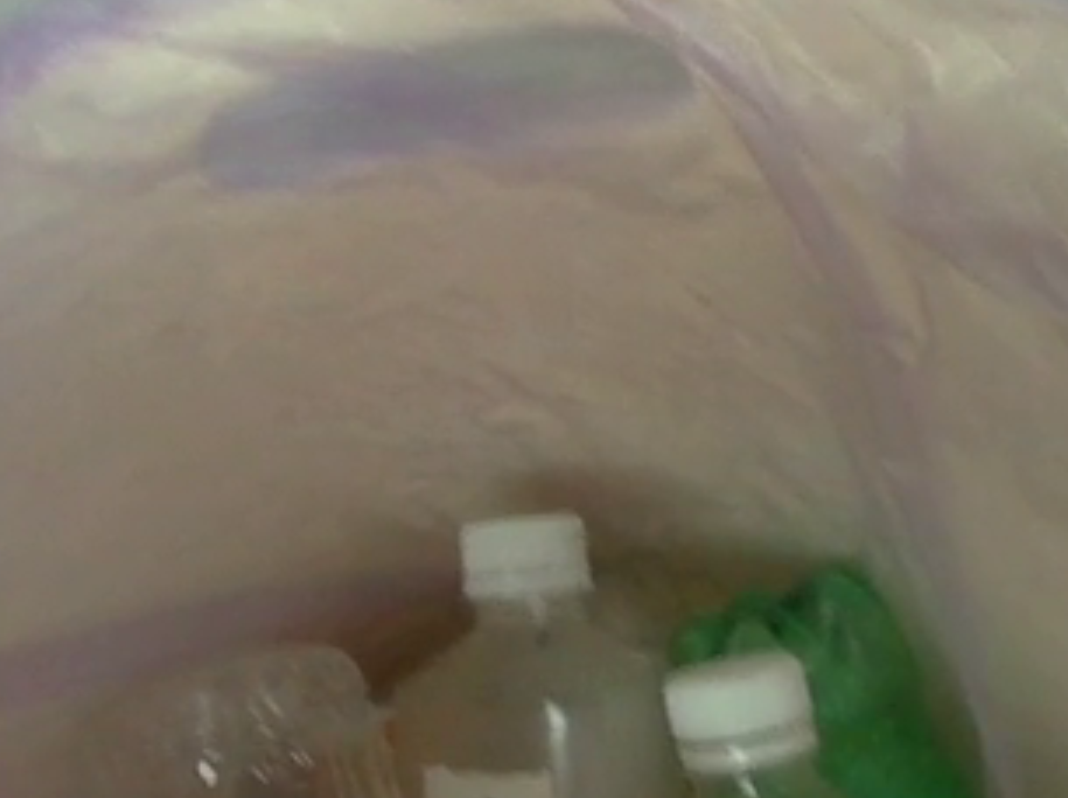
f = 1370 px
Operator: Does the white cap at column 740, row 708 fit in 5 centimetres of space side to side?
Robot: yes
Operator: In this picture, how far from the camera is the green bottle at column 887, row 761? Tell me briefly.
Robot: Maybe 33.6 centimetres.
